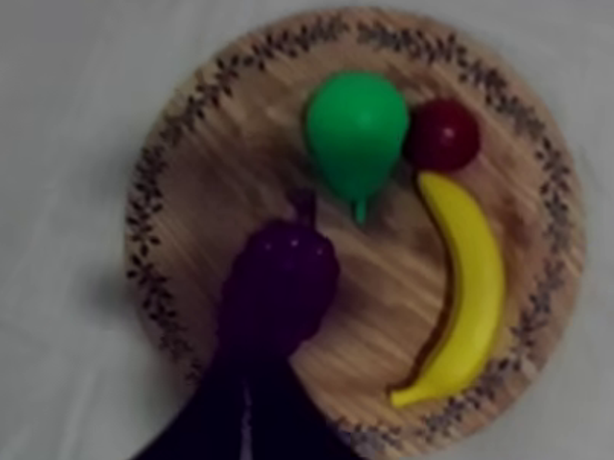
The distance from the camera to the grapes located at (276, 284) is 13.3 inches.
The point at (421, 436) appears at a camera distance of 14.1 inches.
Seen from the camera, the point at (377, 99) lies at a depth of 13.2 inches.
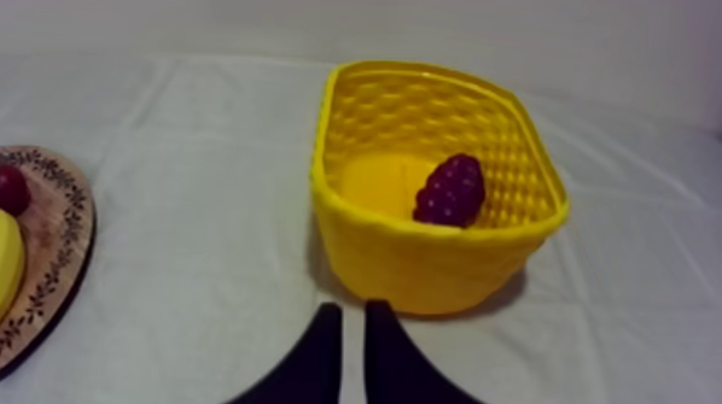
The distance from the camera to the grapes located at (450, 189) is 15.2 inches.
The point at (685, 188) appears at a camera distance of 20.9 inches.
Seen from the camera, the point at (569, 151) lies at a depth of 21.7 inches.
